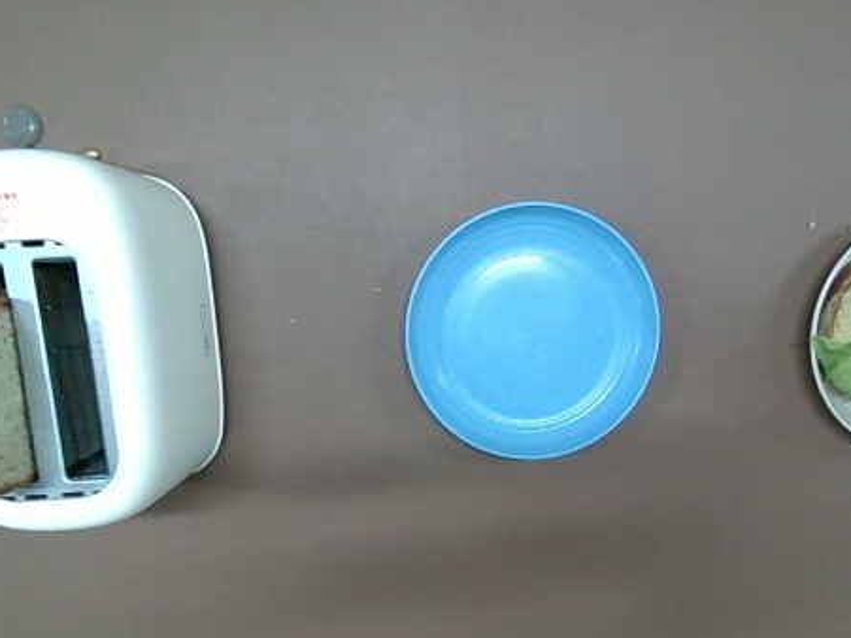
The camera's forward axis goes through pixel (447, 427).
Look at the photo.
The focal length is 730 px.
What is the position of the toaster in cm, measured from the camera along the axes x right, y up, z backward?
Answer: (-20.1, 10.3, -41.0)
